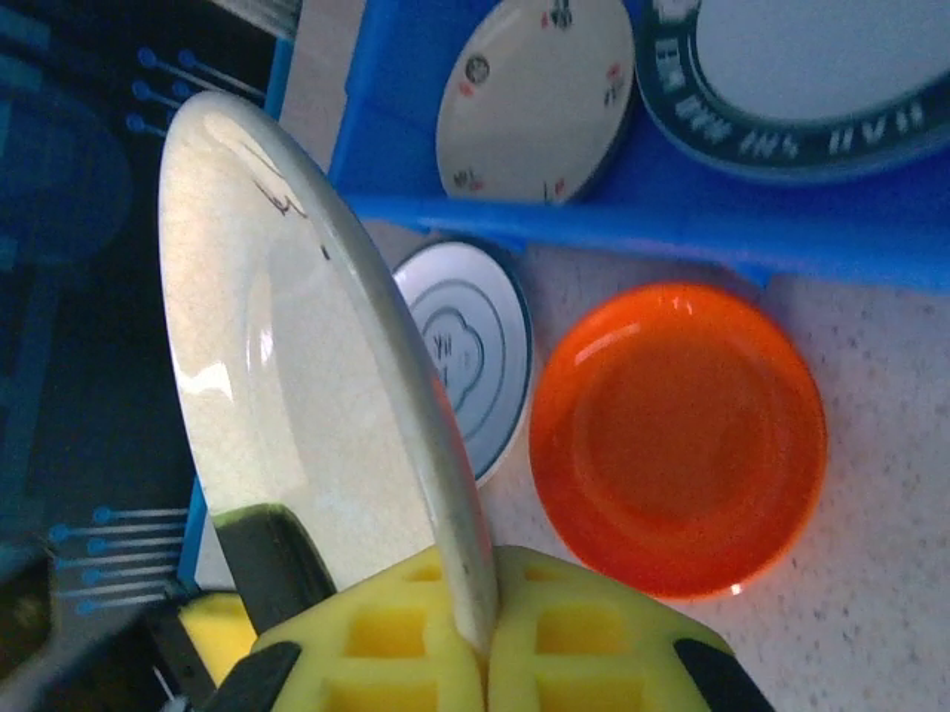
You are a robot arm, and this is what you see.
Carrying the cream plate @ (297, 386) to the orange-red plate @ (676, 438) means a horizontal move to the right in the frame.
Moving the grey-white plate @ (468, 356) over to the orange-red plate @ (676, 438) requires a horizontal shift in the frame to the right.
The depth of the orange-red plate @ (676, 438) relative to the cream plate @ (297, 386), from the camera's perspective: farther.
